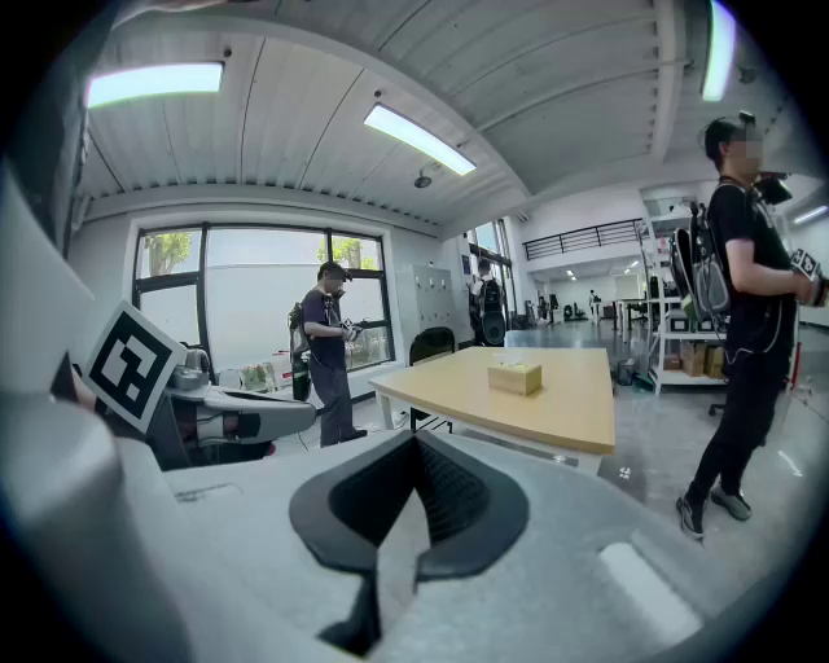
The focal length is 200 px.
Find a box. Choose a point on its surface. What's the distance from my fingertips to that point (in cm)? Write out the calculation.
Where the fingertips would meet: at (406, 425), depth ≈ 10.7 cm
Box: at (513, 377), depth ≈ 59.1 cm
Ahead = object depth − fingertip depth = 59.1 − 10.7 = 48.4 cm
Right of the fingertips ≈ 31.5 cm
Down from the fingertips ≈ 8.9 cm
Straight-line distance = √(ahead² + right² + down²) = √(48.4² + 31.5² + 8.9²) = 58.4 cm
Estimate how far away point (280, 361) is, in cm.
203.2
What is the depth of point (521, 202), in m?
2.333
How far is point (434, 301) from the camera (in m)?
2.869
